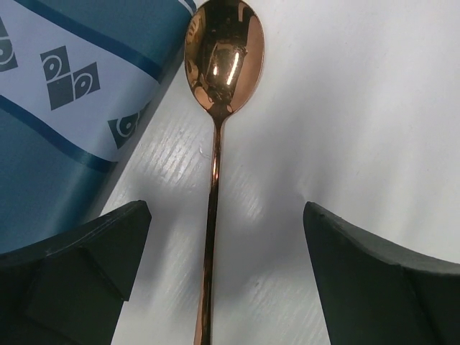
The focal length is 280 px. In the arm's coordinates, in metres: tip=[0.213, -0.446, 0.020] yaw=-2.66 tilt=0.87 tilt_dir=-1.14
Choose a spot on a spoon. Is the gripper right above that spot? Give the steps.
Spoon: pixel (224, 39)
Spot straight below the gripper: (224, 204)
Gap right in the image ≈ 0.000 m
Gap up in the image ≈ 0.079 m
Image right, in the arm's axes = (cos(yaw), sin(yaw)) = (cos(-2.66), sin(-2.66)) = (-0.886, -0.463)
Image up, in the arm's axes = (-sin(yaw), cos(yaw)) = (0.463, -0.886)
Move = gap right · image right + gap up · image up = 0.000 · (-0.886, -0.463) + 0.079 · (0.463, -0.886) = (0.037, -0.070) m
Target = tip + move = (0.213, -0.446) + (0.037, -0.070) = (0.250, -0.516) m
Distance to move = √(0.037² + (-0.070)²) = 0.079 m
Lined up (within 0.02 m)? 0.079 ≥ 0.02, so no
